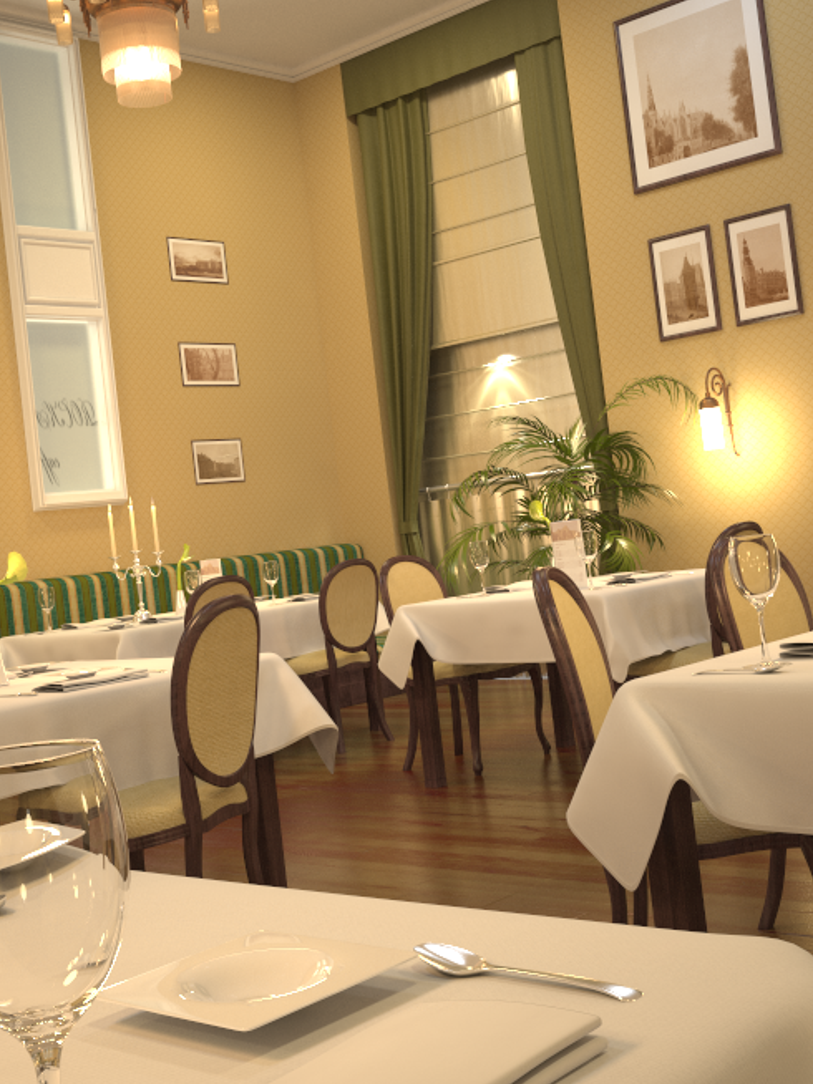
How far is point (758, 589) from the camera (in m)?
2.53
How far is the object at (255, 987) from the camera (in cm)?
98.3
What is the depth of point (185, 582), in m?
7.80
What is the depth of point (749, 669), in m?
2.50
